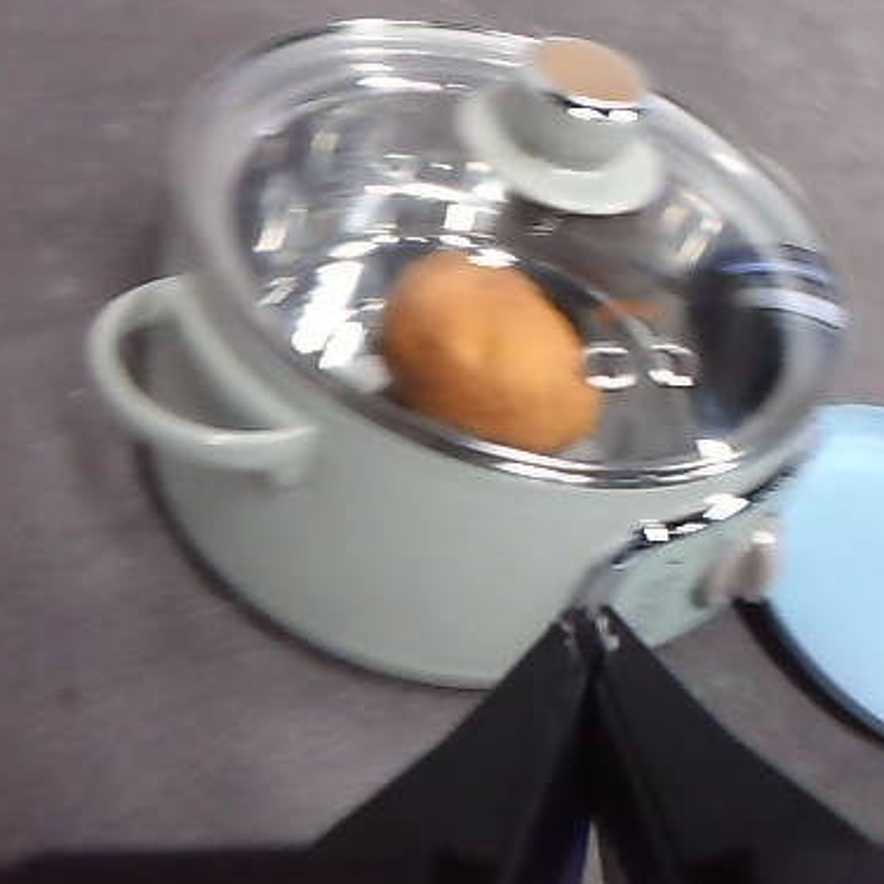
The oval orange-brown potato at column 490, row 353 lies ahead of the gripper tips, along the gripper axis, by 24.9 centimeters.
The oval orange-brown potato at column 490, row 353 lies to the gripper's left.
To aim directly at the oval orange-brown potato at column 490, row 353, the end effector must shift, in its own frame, down.
